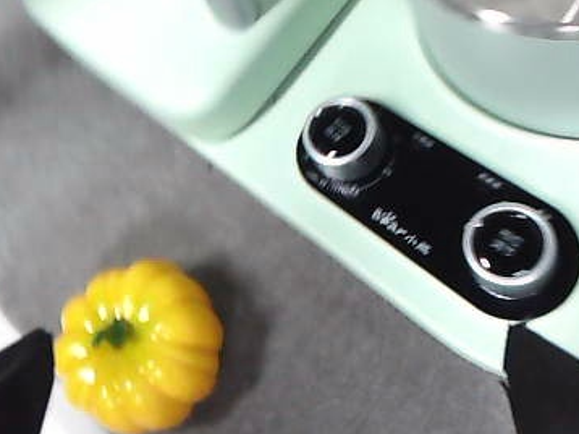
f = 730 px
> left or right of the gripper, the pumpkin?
Left.
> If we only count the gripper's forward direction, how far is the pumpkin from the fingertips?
About 0.180 m.
